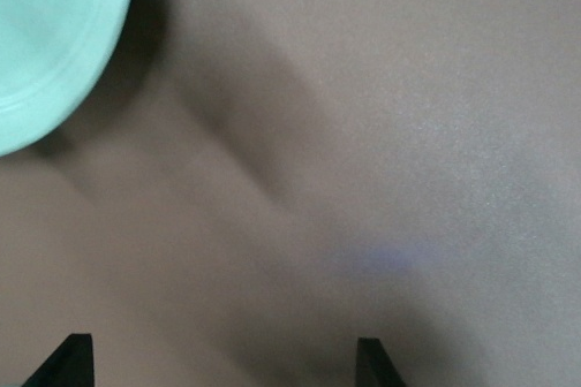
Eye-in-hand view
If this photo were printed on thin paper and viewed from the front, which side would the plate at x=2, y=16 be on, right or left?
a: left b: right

a

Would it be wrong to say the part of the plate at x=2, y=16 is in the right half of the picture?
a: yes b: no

a

